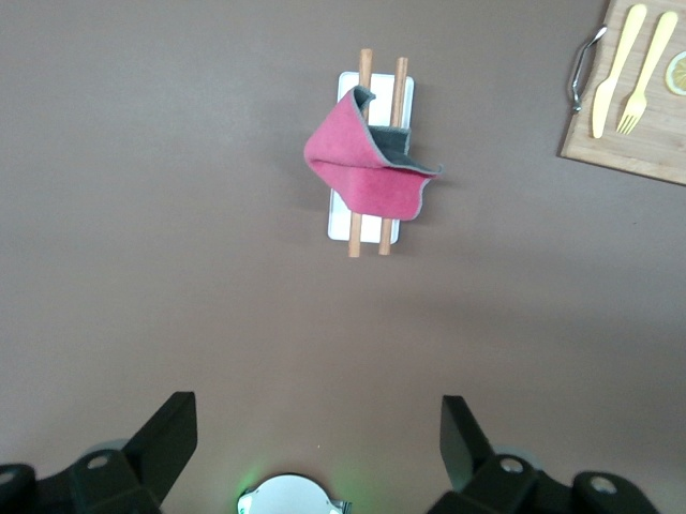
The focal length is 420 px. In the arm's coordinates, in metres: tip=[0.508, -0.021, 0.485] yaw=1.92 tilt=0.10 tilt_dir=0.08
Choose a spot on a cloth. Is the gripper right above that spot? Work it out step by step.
Cloth: pixel (362, 161)
Going straight down, the gripper lands at: (347, 245)
Error right in the picture ≈ 0.023 m
Error up in the picture ≈ 0.116 m
Picture right, in the arm's axes = (cos(yaw), sin(yaw)) = (cos(1.92), sin(1.92)) = (-0.342, 0.940)
Picture up, in the arm's axes = (-sin(yaw), cos(yaw)) = (-0.940, -0.342)
Move = error right × picture right + error up × picture up = 0.023 × (-0.342, 0.940) + 0.116 × (-0.940, -0.342) = (-0.117, -0.018) m
New position = tip + move = (0.508, -0.021) + (-0.117, -0.018) = (0.391, -0.039) m
Length of the move = √((-0.117)² + (-0.018)²) = 0.118 m
Lined up (within 0.02 m)? 0.118 ≥ 0.02, so no
